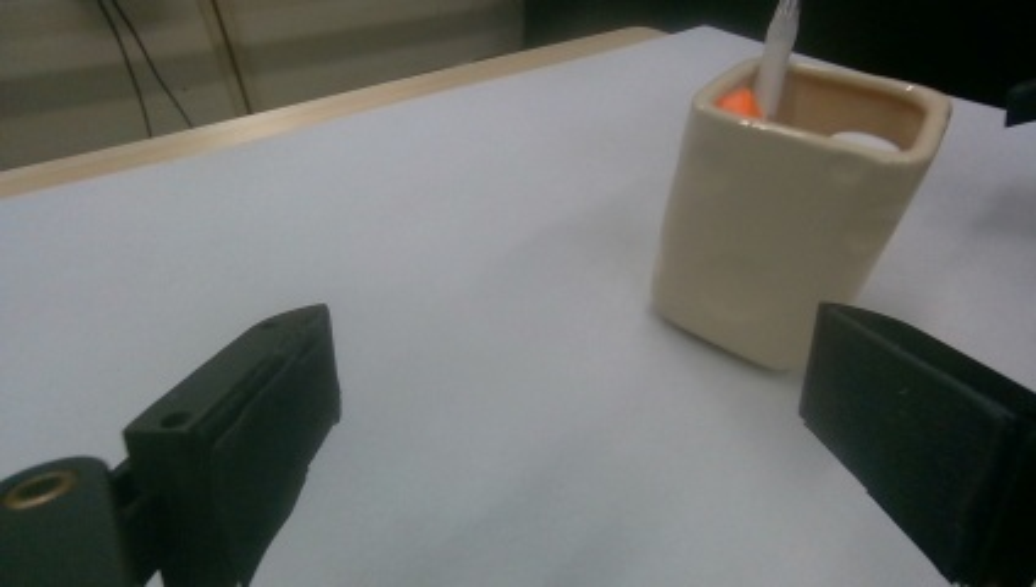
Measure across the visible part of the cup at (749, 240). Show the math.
Actual size ≈ 12.8 cm
Edge pixels: (694, 334), (849, 71)
Size in pixels = sqrt((849 - 694)^2 + (334 - 71)^2) = 305 px
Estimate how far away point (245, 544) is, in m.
0.06
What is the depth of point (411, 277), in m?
0.28
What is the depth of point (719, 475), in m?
0.20
